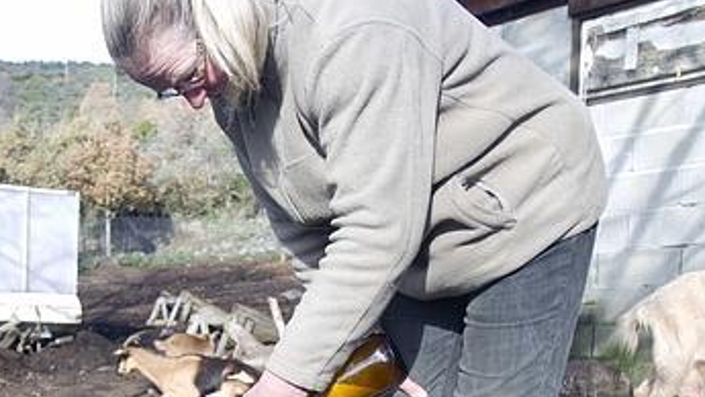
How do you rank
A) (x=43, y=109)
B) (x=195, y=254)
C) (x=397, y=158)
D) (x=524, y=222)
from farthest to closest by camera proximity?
(x=43, y=109), (x=195, y=254), (x=524, y=222), (x=397, y=158)

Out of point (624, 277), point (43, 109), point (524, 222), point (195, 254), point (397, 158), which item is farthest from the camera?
point (43, 109)

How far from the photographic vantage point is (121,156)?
3311 centimetres

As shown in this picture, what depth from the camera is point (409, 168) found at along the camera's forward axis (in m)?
1.69

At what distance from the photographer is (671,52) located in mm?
7620

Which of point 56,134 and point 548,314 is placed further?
point 56,134

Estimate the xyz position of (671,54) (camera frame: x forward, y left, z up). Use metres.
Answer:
(7.62, -2.84, 1.28)

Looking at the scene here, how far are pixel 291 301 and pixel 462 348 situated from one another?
37.3ft

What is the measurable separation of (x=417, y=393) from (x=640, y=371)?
497 centimetres

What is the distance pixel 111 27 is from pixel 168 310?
13046 mm

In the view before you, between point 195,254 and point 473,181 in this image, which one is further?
point 195,254

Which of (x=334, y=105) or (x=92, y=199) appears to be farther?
(x=92, y=199)

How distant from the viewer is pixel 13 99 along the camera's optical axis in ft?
213

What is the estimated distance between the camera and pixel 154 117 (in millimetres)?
44503

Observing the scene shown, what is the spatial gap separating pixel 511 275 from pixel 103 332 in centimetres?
1344

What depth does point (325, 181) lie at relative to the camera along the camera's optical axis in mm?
1916

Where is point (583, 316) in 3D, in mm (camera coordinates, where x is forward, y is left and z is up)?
(8456, -2328, -1185)

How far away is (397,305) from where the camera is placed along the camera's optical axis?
7.54ft

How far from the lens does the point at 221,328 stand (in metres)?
11.7

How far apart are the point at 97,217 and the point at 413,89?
32.7m

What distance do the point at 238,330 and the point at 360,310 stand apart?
29.0 ft

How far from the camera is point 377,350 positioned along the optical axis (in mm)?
2145

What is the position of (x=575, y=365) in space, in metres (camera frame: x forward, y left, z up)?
(6.94, -1.85, -1.38)
